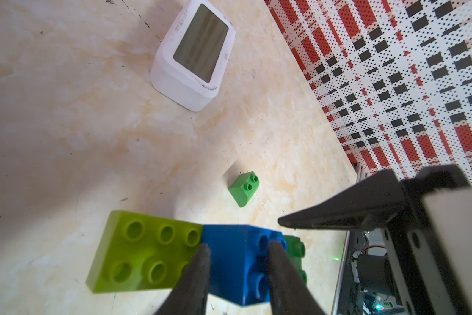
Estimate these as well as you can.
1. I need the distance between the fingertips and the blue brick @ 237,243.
0.6 cm
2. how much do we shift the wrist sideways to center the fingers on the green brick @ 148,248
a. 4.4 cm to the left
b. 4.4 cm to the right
a
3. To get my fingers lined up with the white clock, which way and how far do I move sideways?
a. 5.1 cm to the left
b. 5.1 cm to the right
a
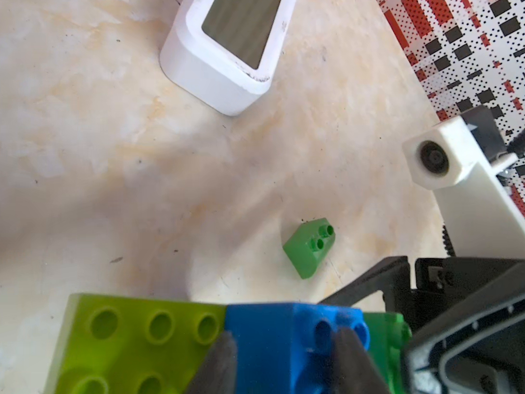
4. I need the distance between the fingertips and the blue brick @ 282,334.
0.6 cm
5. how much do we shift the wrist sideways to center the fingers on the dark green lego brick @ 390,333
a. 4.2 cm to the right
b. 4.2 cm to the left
a
